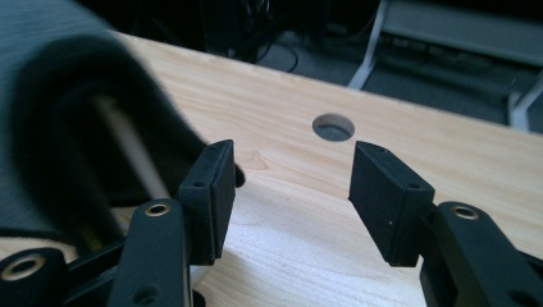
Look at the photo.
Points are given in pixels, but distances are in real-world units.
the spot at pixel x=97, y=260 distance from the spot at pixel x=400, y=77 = 171.3 centimetres
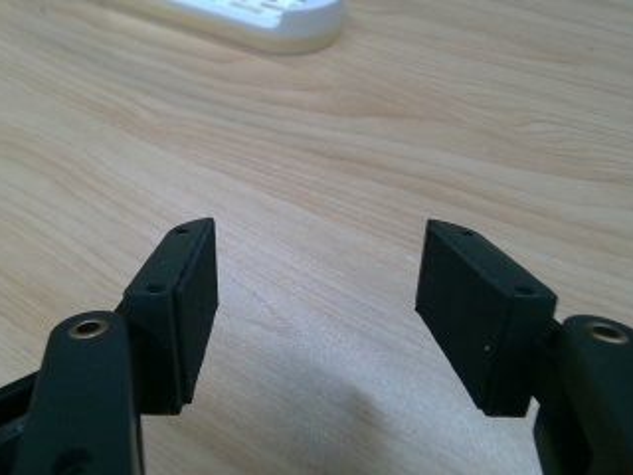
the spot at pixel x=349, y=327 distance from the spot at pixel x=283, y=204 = 5.7 centimetres
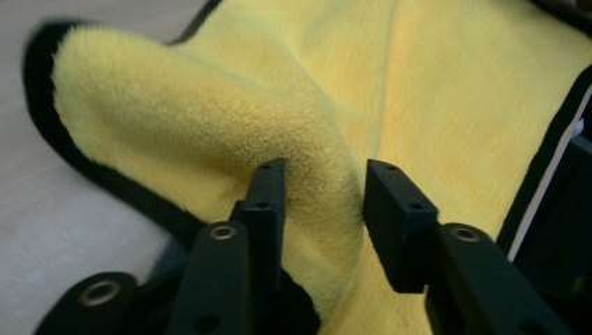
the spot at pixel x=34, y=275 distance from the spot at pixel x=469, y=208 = 19.8 centimetres
